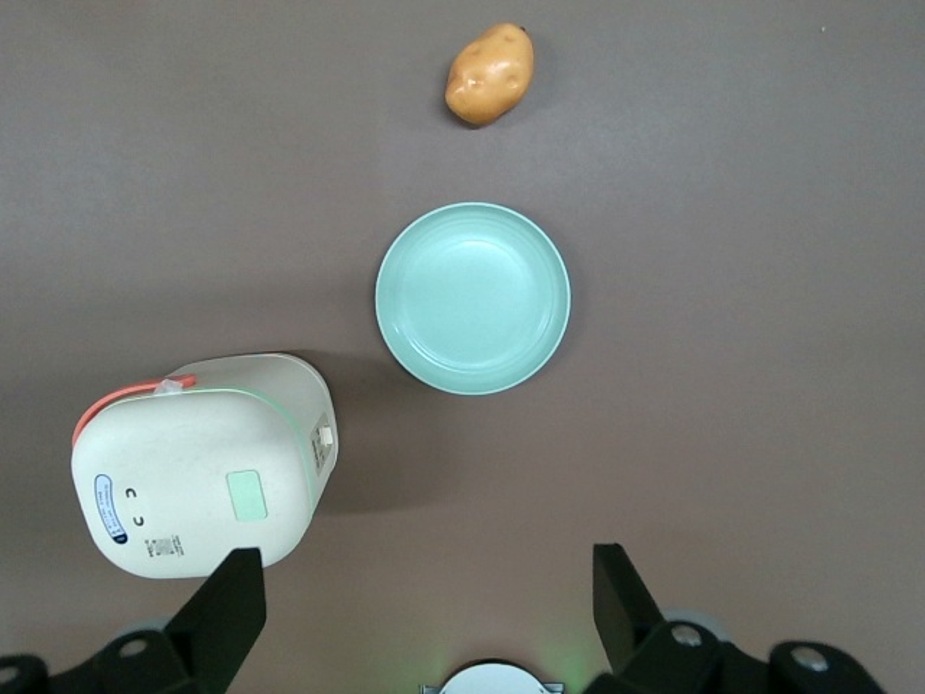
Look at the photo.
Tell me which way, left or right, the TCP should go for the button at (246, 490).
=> left
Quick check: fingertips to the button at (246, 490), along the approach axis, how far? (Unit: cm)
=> 28.2
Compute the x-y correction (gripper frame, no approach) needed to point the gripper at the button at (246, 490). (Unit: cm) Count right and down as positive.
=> (-17.2, 9.9)
